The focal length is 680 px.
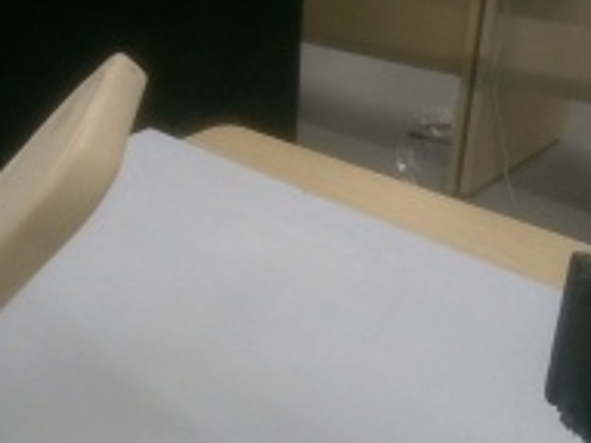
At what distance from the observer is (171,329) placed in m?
0.38

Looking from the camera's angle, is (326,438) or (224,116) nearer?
(326,438)

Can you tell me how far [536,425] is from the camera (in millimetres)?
323

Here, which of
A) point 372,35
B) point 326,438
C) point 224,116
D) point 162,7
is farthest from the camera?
point 372,35

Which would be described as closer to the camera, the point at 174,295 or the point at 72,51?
the point at 174,295

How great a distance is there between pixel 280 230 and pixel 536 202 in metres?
1.55

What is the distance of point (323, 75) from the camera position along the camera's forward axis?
9.229 ft

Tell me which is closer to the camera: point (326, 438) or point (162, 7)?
point (326, 438)

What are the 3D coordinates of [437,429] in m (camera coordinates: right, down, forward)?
(0.064, 0.095, 0.319)

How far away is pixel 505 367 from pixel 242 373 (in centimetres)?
13.3

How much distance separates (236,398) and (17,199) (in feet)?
0.68

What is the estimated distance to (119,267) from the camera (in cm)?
42.9

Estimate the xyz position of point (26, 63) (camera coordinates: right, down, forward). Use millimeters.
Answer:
(-449, -264, 1072)

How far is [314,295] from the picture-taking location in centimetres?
41.0

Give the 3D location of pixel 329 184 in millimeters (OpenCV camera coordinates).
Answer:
(26, -31, 577)

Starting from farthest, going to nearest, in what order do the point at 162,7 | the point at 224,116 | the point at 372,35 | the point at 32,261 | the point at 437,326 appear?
the point at 372,35
the point at 224,116
the point at 162,7
the point at 437,326
the point at 32,261

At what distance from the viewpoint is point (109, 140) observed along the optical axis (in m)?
0.14

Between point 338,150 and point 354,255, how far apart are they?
1.73 metres

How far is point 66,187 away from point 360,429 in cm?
22.3

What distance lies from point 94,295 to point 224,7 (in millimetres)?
1217

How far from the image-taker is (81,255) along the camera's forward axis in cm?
44.2

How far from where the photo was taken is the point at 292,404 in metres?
0.33

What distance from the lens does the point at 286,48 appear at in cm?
148.0
